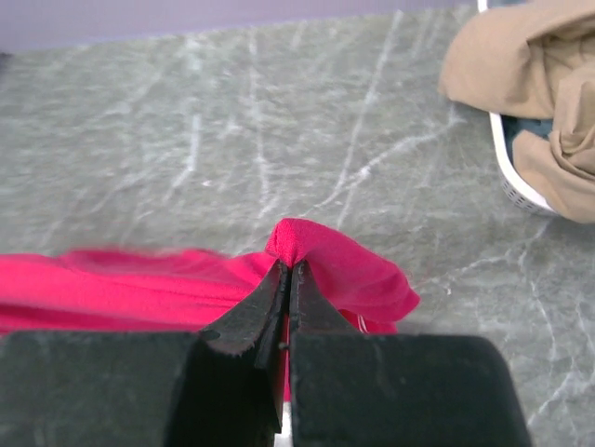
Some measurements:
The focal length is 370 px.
So how far away from us is point column 482, row 413 in this picture in cm? Tell me briefly.
2.9 cm or so.
distance from point column 489, row 264 to point column 482, row 413 in cm? Tell me briefly.
roughly 44.8 cm
What's the depth of point column 137, row 54 in this frame in cm? Tell me briefly.
I'd say 66.0 cm.
Does point column 180, row 204 sit beyond the 80 cm mark from the camera? Return a boolean.
false
Estimate depth: point column 489, row 264. I need it in cm. Tell me briefly.
Point column 489, row 264 sits about 42.7 cm away.
